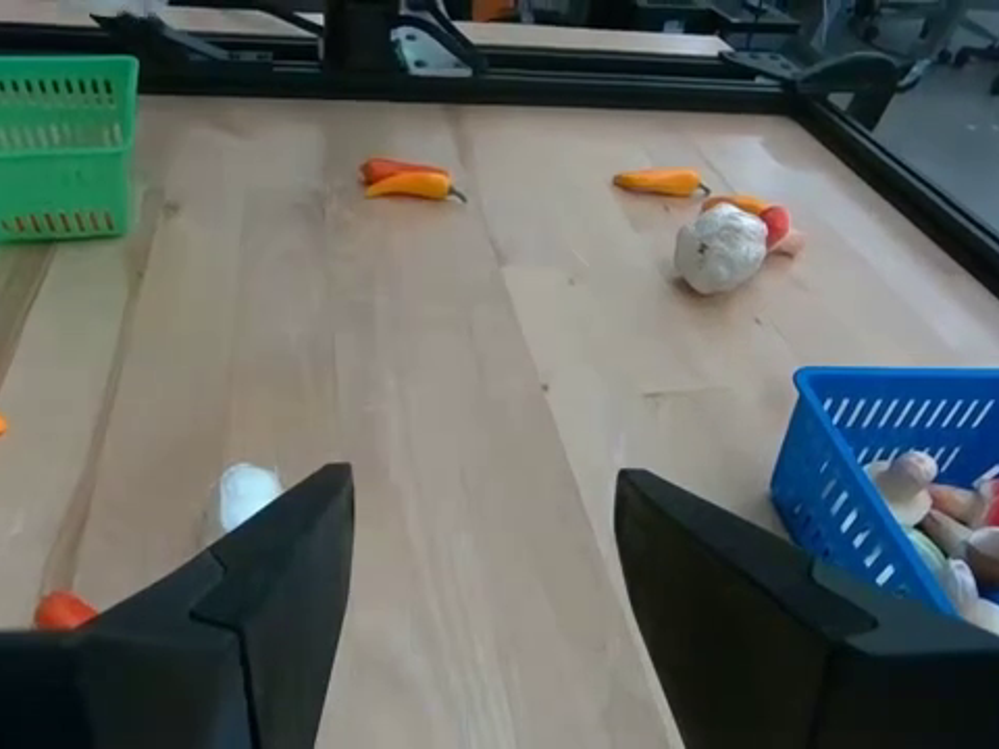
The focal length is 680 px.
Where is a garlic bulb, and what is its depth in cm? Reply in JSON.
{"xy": [721, 242], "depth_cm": 35.0}
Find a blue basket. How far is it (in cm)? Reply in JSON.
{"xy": [993, 419], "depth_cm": 26.8}
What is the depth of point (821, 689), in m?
0.06
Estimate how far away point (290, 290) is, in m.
0.34
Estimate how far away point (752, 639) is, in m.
0.07
